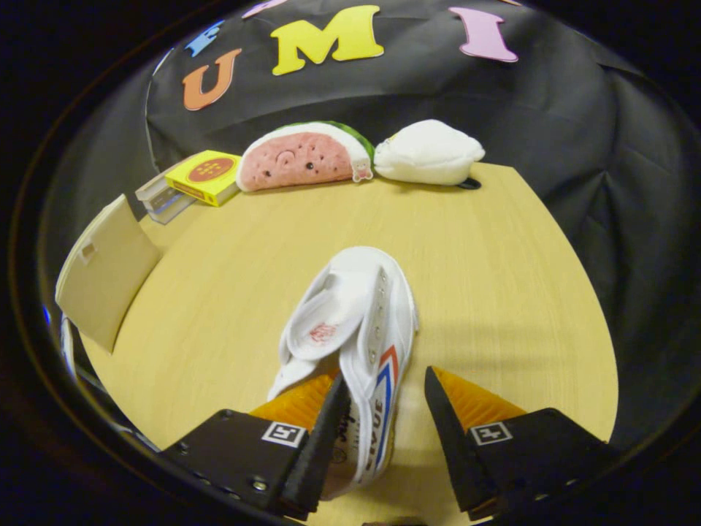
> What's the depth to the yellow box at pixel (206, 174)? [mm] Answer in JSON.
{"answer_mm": 487}
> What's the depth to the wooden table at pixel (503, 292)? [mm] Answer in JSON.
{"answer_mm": 192}
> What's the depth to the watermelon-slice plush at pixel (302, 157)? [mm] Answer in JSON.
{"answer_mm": 401}
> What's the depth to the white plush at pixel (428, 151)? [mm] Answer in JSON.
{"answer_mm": 328}
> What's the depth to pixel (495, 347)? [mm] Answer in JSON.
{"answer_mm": 152}
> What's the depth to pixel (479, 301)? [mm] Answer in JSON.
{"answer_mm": 192}
